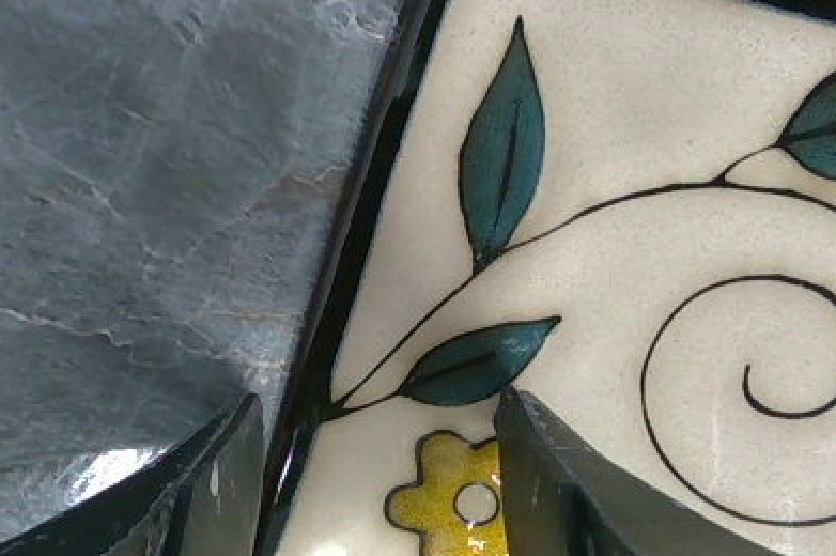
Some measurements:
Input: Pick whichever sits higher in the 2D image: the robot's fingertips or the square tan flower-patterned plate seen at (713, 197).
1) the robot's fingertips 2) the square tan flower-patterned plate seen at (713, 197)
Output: 2
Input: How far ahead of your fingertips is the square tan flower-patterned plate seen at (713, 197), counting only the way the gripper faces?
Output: 14 millimeters.
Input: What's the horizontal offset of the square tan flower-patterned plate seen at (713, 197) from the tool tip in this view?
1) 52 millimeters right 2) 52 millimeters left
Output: 1
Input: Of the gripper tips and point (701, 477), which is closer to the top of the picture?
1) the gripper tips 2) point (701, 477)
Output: 1
